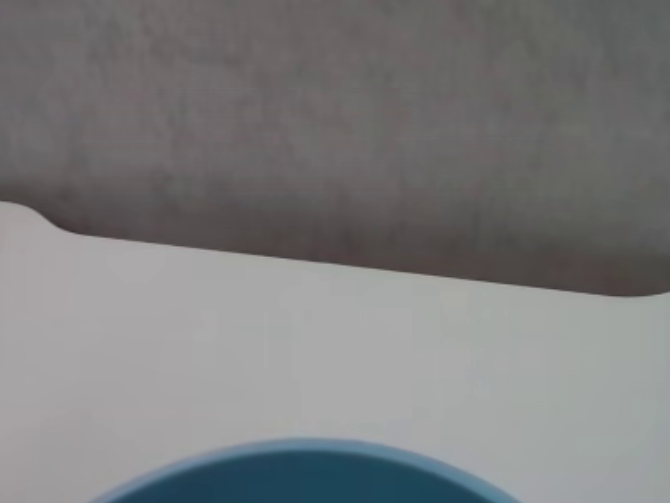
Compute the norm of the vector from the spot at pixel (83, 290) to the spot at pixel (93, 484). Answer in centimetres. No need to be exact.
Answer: It comes to 14 cm.
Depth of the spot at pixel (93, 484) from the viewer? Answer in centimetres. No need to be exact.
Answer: I'd estimate 44 cm.
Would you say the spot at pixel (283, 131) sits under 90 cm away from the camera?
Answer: yes
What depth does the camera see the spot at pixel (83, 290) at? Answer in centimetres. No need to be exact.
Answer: Around 56 cm.
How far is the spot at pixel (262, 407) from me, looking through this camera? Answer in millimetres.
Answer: About 473 mm.
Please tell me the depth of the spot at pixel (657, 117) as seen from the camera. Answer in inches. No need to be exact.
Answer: It's roughly 19 in from the lens.
